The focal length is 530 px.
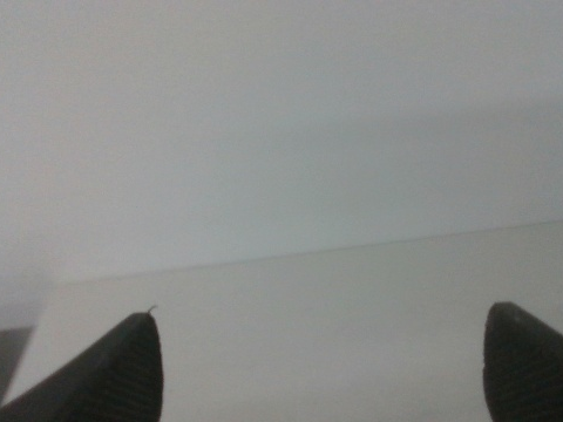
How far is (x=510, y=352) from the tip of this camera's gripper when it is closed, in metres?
0.04

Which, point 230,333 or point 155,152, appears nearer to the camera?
point 230,333

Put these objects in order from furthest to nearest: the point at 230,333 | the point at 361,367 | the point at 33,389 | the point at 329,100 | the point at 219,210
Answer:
the point at 219,210 → the point at 329,100 → the point at 230,333 → the point at 361,367 → the point at 33,389

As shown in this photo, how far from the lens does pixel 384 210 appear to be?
681mm

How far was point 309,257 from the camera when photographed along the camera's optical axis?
2.220 ft

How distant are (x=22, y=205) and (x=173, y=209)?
16.6 cm

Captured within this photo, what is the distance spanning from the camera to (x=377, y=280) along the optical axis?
61.7cm

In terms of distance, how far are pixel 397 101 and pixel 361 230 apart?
0.17 m

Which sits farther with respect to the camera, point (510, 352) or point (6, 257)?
point (6, 257)

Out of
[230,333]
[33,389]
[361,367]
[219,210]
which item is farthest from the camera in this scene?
[219,210]

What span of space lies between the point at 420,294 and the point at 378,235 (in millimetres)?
129

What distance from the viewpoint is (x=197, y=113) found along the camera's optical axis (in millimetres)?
601

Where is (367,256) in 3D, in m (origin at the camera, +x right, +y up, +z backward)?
(0.109, -0.057, -0.666)

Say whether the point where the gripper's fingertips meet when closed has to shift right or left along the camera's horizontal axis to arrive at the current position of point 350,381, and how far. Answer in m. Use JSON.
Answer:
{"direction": "right", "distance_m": 0.052}

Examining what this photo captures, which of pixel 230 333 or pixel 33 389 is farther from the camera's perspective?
pixel 230 333

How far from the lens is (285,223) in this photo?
67.4cm

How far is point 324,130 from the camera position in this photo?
62.7 centimetres

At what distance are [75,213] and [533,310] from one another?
1.711 ft

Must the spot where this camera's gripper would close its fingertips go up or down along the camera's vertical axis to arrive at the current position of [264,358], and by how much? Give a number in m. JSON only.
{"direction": "down", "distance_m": 0.114}

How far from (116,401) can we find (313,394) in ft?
1.31

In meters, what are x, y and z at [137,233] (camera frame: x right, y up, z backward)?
(-0.174, -0.028, -0.656)

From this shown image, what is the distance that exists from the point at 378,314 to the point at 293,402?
0.15 meters

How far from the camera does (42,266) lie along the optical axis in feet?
2.17

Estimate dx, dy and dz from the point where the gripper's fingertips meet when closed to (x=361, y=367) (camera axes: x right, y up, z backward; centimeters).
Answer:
(6.5, -11.7, -37.5)

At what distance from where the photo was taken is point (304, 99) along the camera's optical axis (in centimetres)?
60.8

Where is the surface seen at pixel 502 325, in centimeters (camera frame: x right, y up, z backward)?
(4.5, -2.3, -10.5)

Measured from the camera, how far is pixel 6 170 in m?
0.61
